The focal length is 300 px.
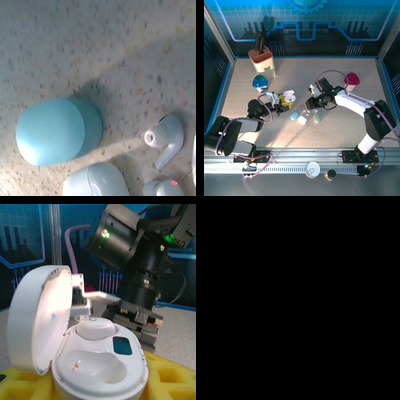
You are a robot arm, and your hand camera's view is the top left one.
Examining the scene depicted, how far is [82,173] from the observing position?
18.2 centimetres

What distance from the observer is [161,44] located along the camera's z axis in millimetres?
174

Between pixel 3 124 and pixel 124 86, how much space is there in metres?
0.117

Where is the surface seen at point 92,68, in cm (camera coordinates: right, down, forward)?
(-0.3, -1.9, 20.1)

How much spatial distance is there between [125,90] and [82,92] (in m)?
0.034

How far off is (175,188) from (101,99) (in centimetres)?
7.3

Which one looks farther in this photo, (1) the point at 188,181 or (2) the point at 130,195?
(2) the point at 130,195

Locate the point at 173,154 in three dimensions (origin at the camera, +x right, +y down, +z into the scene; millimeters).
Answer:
(43, 32, 166)

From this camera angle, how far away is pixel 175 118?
6.42 inches

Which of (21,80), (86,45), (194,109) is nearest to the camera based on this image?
(194,109)

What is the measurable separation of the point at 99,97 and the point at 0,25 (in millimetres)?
112

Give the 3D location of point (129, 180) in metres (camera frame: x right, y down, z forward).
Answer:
(0.020, 0.052, 0.185)

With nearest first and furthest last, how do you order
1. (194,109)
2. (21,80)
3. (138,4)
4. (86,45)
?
(194,109), (138,4), (86,45), (21,80)

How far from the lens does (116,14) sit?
0.629 ft

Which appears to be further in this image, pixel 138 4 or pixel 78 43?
pixel 78 43

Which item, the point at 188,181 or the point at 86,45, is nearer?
the point at 188,181

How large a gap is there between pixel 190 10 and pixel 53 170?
143mm

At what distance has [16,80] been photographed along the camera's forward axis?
24.3 centimetres

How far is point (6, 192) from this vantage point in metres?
0.251

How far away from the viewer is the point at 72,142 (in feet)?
0.588

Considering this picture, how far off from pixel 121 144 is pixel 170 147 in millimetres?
34

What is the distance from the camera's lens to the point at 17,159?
9.56 inches

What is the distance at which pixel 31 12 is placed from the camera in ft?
0.767
